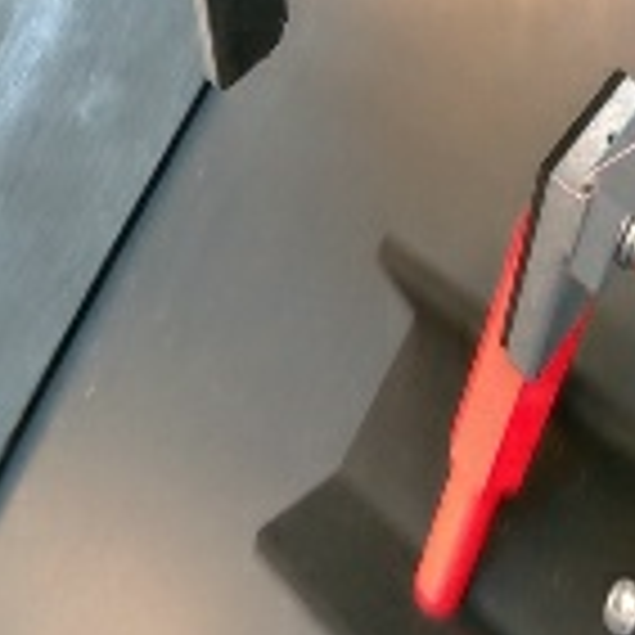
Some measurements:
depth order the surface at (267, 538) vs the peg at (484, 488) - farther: The surface at (267, 538).
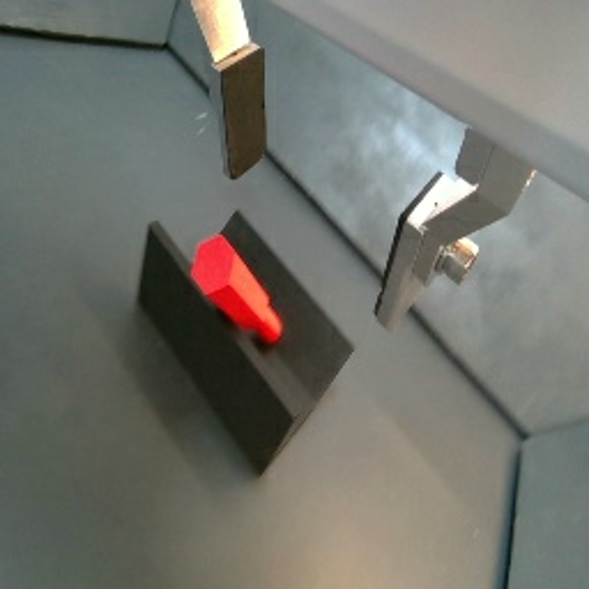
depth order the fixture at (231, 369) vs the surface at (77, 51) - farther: The surface at (77, 51).
